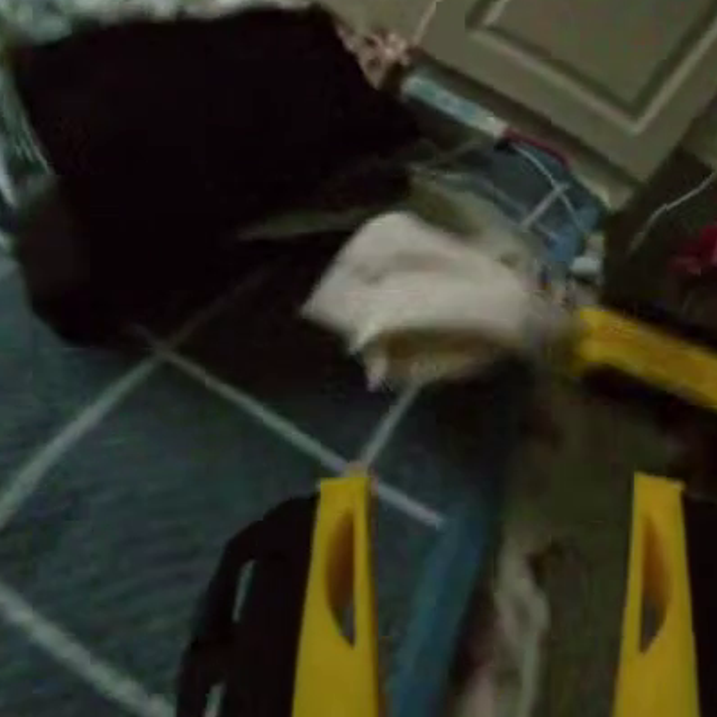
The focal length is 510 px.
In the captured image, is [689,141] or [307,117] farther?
[689,141]

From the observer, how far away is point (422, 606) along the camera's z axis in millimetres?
331

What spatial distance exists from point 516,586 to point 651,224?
0.988m

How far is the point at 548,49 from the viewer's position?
94.2cm

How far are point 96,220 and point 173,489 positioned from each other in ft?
0.817

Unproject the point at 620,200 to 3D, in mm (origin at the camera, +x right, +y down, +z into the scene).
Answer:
(553, -377, 1019)

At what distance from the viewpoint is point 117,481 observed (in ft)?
1.116

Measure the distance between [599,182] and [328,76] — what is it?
726 millimetres

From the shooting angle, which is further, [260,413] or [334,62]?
[334,62]

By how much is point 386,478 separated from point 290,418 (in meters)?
0.091

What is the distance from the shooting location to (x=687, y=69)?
0.831 metres

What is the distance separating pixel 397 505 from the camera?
0.385 metres

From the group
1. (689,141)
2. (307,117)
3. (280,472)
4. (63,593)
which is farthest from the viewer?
(689,141)

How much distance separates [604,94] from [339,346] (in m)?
0.880

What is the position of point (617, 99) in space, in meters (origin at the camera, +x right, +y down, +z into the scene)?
(0.496, -0.577, 0.932)

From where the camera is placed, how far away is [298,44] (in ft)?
1.804

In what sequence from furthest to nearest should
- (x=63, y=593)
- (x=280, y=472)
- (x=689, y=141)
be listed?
(x=689, y=141)
(x=280, y=472)
(x=63, y=593)

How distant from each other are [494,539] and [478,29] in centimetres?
104.6

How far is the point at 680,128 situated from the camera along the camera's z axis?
891 millimetres

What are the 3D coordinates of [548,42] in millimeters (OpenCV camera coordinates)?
(343, -686, 936)

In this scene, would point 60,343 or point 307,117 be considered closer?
point 60,343

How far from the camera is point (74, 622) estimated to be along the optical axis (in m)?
0.268

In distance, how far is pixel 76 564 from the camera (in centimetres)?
29.3
